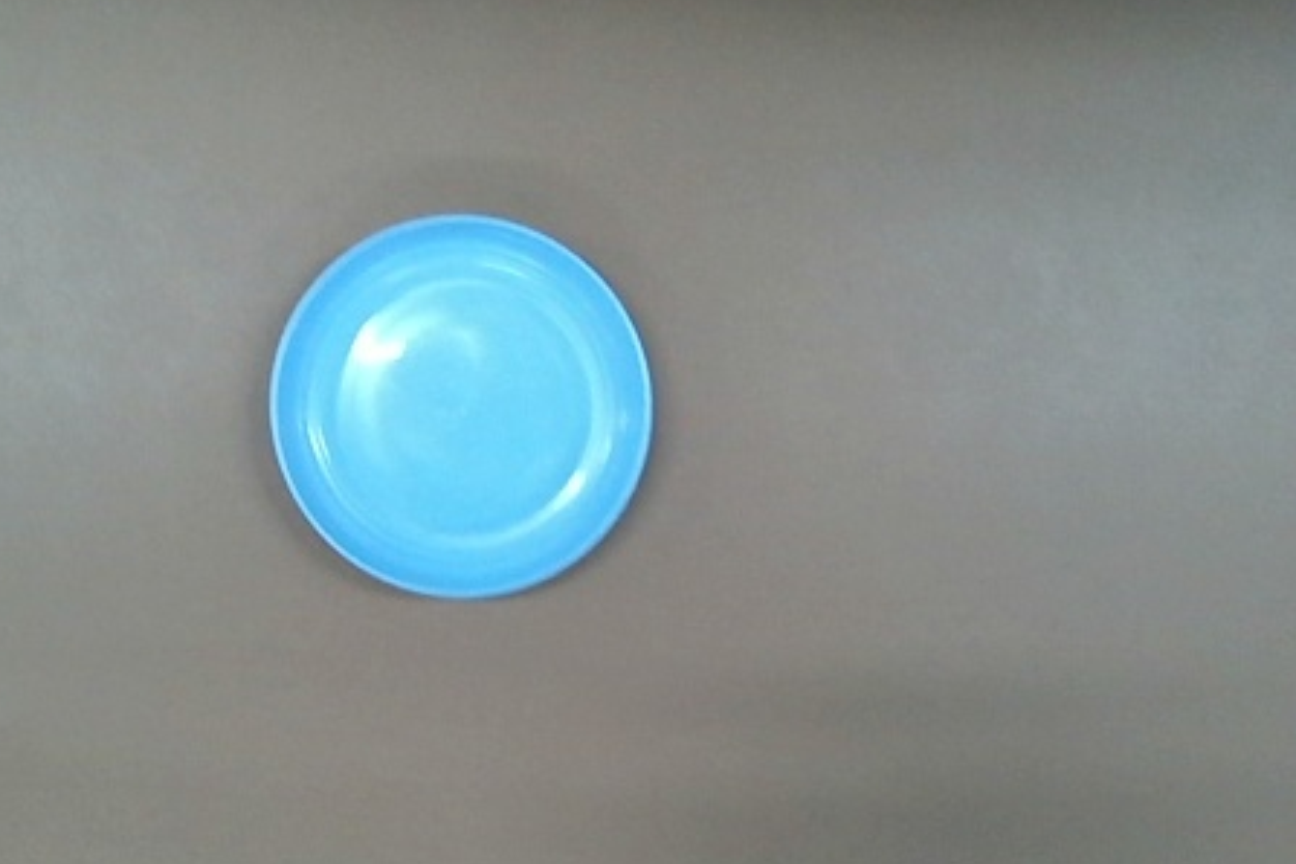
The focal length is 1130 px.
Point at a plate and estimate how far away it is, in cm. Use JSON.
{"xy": [462, 381], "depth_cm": 60.3}
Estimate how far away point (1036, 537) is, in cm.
63.0
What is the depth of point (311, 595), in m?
0.615
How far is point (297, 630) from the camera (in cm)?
61.6
